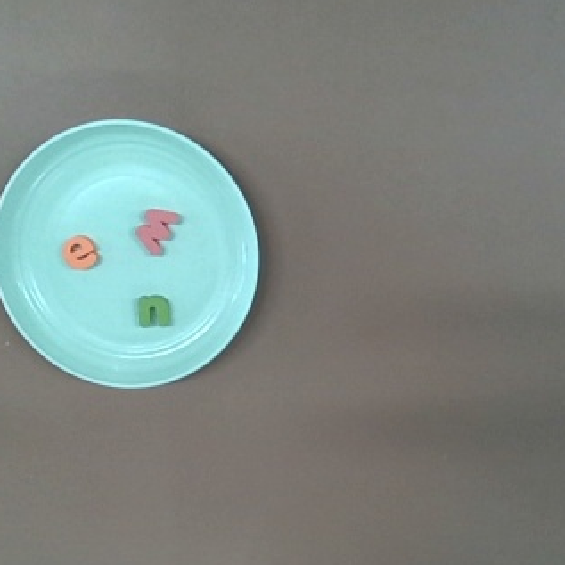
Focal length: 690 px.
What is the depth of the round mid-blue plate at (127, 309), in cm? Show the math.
True span ≈ 20.0 cm
Edges: (124, 120), (124, 387)
Span in pixels = 387 - 120 = 267 px
Distance = focal length · true span / span in pixels = 690 · 20.0 / 267 = 51.7 cm
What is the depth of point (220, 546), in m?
0.607
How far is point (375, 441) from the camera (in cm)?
57.4
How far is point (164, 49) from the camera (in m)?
0.491
